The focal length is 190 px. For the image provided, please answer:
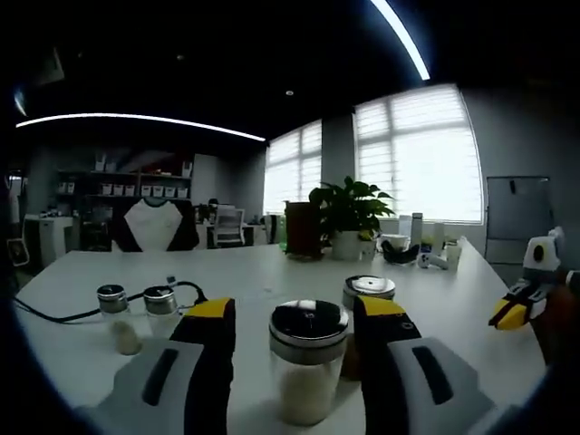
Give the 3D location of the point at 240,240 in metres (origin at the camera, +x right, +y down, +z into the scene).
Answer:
(-0.853, 0.397, 2.835)

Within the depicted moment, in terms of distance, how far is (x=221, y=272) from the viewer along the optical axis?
55.9cm

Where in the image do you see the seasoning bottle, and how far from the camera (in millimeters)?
[307,361], 91 millimeters

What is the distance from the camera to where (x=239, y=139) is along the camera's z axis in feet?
15.698

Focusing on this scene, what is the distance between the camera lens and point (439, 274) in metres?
0.504

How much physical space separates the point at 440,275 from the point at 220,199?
5137mm

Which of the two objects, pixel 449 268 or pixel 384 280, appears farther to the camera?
pixel 449 268

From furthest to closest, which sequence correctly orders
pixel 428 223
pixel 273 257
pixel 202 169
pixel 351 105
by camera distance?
pixel 202 169 → pixel 351 105 → pixel 428 223 → pixel 273 257

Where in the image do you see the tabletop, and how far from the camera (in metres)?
(272, 281), 0.515 metres

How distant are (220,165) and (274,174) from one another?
189.5cm

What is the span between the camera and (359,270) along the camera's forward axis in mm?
635

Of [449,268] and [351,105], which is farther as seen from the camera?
[351,105]

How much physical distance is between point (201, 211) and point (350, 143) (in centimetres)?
255.5

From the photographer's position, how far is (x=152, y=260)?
0.560m

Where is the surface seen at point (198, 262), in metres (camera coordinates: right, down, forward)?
(-0.370, 0.180, 0.637)

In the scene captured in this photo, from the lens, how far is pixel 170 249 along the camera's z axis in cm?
77.3

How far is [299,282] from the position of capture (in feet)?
1.712

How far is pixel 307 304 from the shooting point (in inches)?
5.22

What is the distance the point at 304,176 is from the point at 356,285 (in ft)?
11.032
